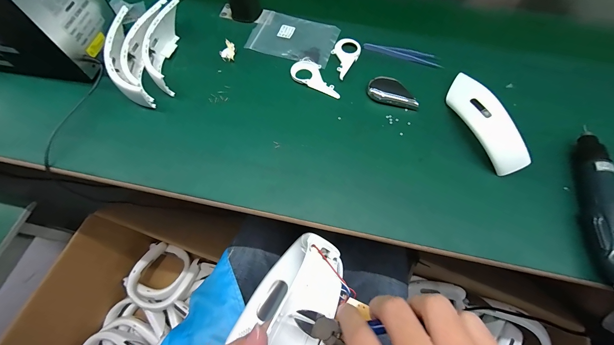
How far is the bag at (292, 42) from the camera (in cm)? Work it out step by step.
Edges: (253, 28), (333, 48)
Physical size ≈ 14.8 cm
Apparent size = sqrt((333 - 253)^2 + (48 - 28)^2) = 82 px
Focal length ≈ 260 px
Depth = focal length * physical size / apparent size = 260 * 14.8 / 82 = 46.9 cm
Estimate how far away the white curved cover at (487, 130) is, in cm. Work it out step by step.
Edges: (456, 76), (522, 169)
Physical size ≈ 16.4 cm
Apparent size = sqrt((522 - 456)^2 + (169 - 76)^2) = 114 px
Depth = focal length * physical size / apparent size = 260 * 16.4 / 114 = 37.4 cm
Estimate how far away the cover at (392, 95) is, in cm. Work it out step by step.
Edges: (366, 91), (418, 102)
Physical size ≈ 8.3 cm
Apparent size = sqrt((418 - 366)^2 + (102 - 91)^2) = 53 px
Depth = focal length * physical size / apparent size = 260 * 8.3 / 53 = 40.7 cm
